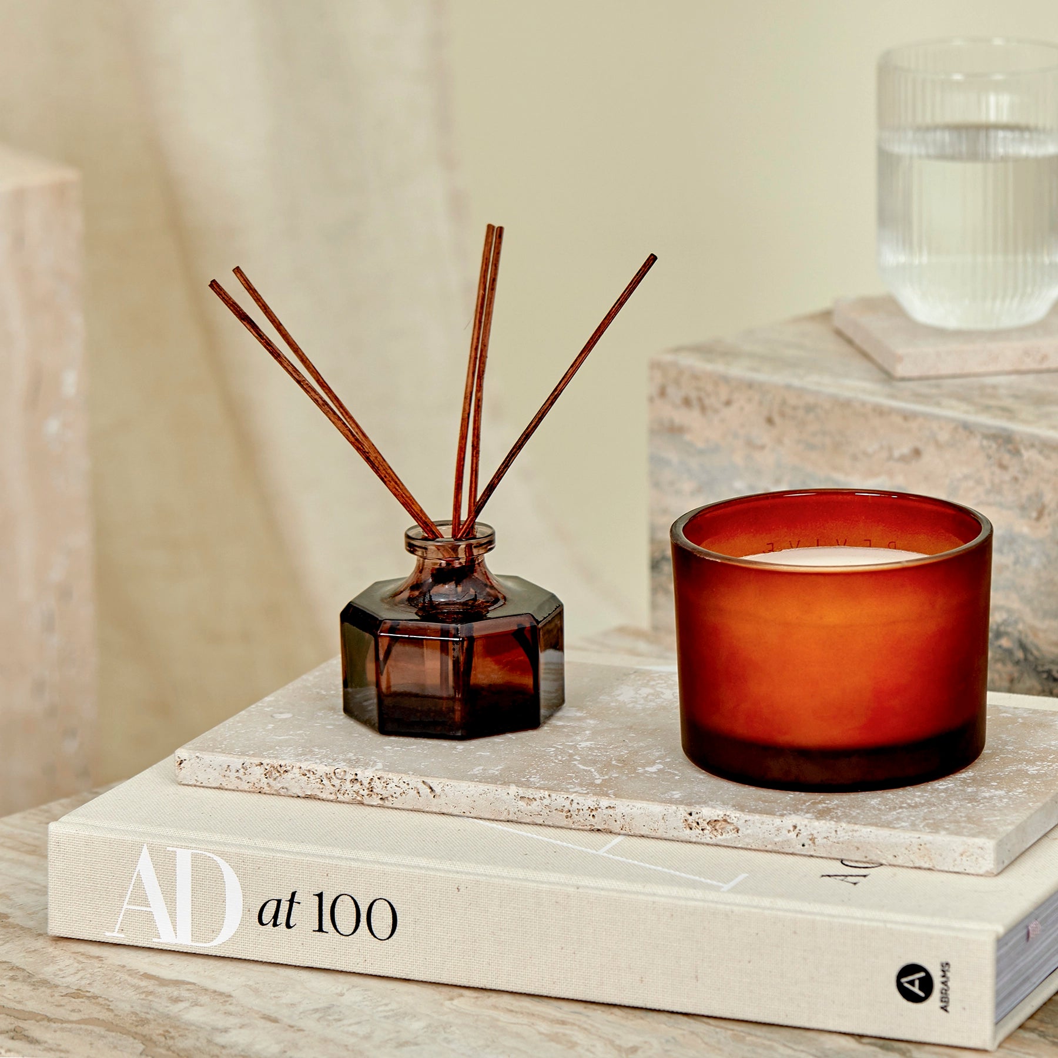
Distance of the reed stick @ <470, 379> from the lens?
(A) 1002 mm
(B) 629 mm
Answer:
A
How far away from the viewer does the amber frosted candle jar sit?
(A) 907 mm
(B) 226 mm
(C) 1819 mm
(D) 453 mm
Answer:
A
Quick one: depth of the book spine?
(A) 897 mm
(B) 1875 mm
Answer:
A
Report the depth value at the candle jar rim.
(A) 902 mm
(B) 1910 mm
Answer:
A
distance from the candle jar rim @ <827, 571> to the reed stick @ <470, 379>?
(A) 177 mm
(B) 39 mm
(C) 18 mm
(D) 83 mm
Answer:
A
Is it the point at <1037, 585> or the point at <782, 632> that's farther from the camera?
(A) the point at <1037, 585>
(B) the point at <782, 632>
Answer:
A
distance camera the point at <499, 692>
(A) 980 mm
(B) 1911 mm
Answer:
A
